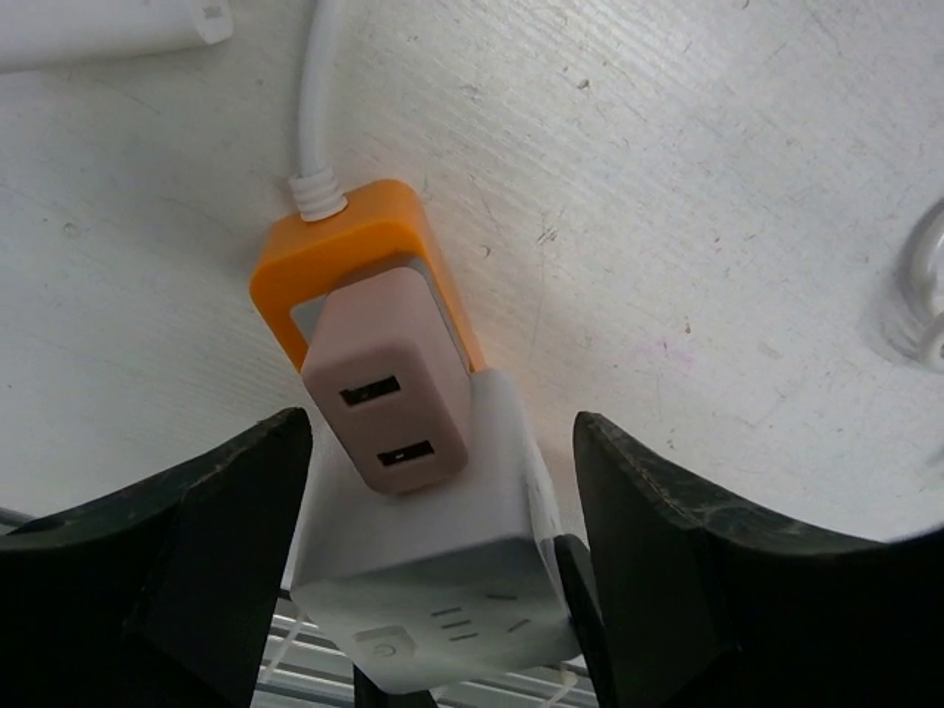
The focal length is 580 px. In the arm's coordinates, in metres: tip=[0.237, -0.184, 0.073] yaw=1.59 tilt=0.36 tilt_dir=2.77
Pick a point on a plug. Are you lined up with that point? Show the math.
Plug: pixel (385, 375)
Spot straight below the gripper: (440, 424)
Gap right in the picture ≈ -0.012 m
Gap up in the picture ≈ 0.029 m
Picture right, in the arm's axes = (cos(yaw), sin(yaw)) = (cos(1.59), sin(1.59)) = (-0.019, 1.000)
Picture up, in the arm's axes = (-sin(yaw), cos(yaw)) = (-1.000, -0.019)
Move = gap right × picture right + gap up × picture up = -0.012 × (-0.019, 1.000) + 0.029 × (-1.000, -0.019) = (-0.029, -0.013) m
New position = tip + move = (0.237, -0.184) + (-0.029, -0.013) = (0.208, -0.197) m
Distance to move = √((-0.029)² + (-0.013)²) = 0.032 m
Lined up (within 0.02 m)? 0.032 ≥ 0.02, so no
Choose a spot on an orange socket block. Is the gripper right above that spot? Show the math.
Orange socket block: pixel (306, 258)
Spot straight below the gripper: (440, 424)
Gap right in the picture ≈ -0.030 m
Gap up in the picture ≈ 0.039 m
Picture right, in the arm's axes = (cos(yaw), sin(yaw)) = (cos(1.59), sin(1.59)) = (-0.019, 1.000)
Picture up, in the arm's axes = (-sin(yaw), cos(yaw)) = (-1.000, -0.019)
Move = gap right × picture right + gap up × picture up = -0.030 × (-0.019, 1.000) + 0.039 × (-1.000, -0.019) = (-0.038, -0.031) m
New position = tip + move = (0.237, -0.184) + (-0.038, -0.031) = (0.199, -0.215) m
Distance to move = √((-0.038)² + (-0.031)²) = 0.049 m
Lined up (within 0.02 m)? 0.049 ≥ 0.02, so no
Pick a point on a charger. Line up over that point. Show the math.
Charger: pixel (431, 583)
Spot straight below the gripper: (440, 424)
Gap right in the picture ≈ -0.005 m
Gap up in the picture ≈ -0.019 m
Picture right, in the arm's axes = (cos(yaw), sin(yaw)) = (cos(1.59), sin(1.59)) = (-0.019, 1.000)
Picture up, in the arm's axes = (-sin(yaw), cos(yaw)) = (-1.000, -0.019)
Move = gap right × picture right + gap up × picture up = -0.005 × (-0.019, 1.000) + (-0.019) × (-1.000, -0.019) = (0.019, -0.005) m
New position = tip + move = (0.237, -0.184) + (0.019, -0.005) = (0.256, -0.189) m
Distance to move = √(0.019² + (-0.005)²) = 0.01965 m
Lined up before moving (within 0.02 m)? 0.01965 < 0.02, so yes
